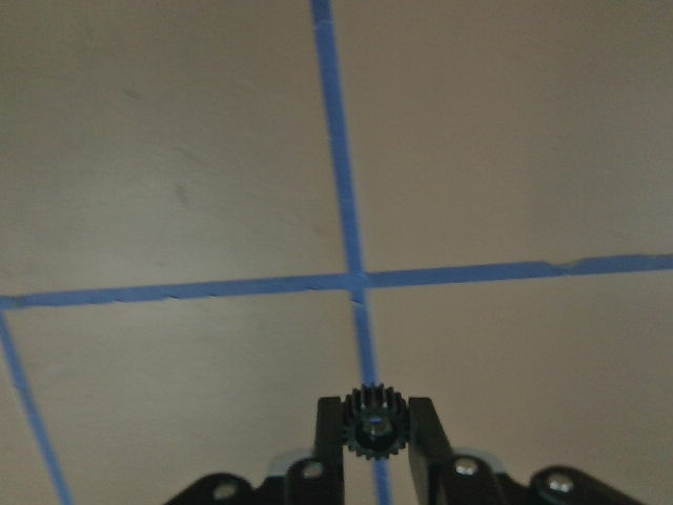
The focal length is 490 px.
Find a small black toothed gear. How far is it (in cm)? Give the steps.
Position in the image: (374, 409)
Endpoints: (375, 385), (377, 459)
Apparent size = √((377 − 375)² + (459 − 385)²) = 74 px
Real size ≈ 2.2 cm
Depth = focal length × real size ÷ apparent size = 490 × 2.2 ÷ 74 = 14.6 cm
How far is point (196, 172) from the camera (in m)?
0.274
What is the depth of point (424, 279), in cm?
28.1
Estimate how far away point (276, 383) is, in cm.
31.3
